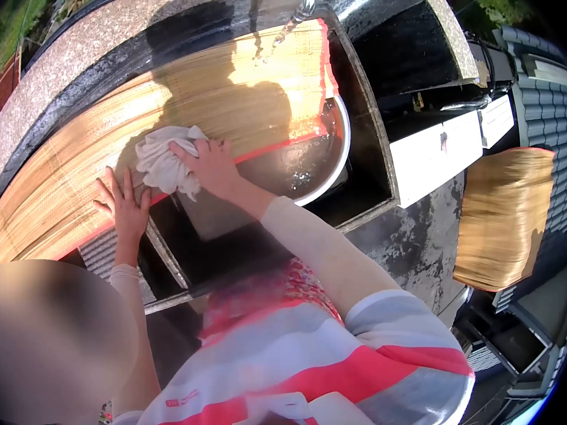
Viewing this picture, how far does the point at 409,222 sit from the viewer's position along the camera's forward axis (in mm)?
1464

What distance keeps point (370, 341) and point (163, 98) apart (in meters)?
0.49

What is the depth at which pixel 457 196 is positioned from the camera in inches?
61.85

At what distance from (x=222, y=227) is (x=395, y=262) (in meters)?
1.48

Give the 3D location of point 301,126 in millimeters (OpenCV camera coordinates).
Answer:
(48, -219, 528)

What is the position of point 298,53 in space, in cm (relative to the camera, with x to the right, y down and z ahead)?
(3.9, -34.2, 37.9)

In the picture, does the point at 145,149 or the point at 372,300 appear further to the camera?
the point at 145,149

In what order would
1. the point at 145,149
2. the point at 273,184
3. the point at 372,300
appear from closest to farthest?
1. the point at 372,300
2. the point at 145,149
3. the point at 273,184

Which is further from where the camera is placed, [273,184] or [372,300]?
[273,184]

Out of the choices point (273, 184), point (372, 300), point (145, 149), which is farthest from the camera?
point (273, 184)

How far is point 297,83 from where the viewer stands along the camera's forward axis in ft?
1.46

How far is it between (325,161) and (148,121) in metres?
0.44

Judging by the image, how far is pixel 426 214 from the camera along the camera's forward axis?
1.50 meters

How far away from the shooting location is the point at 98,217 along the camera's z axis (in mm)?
360

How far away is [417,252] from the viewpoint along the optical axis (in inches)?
63.10

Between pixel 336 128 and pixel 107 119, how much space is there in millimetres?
547

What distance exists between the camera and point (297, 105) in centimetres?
49.7

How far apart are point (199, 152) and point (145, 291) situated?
1.282 feet

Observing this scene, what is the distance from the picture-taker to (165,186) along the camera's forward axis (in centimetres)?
39.6

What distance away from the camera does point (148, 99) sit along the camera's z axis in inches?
12.53

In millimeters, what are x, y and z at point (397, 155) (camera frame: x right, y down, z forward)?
(394, -193, 662)

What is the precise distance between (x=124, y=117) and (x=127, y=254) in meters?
0.28
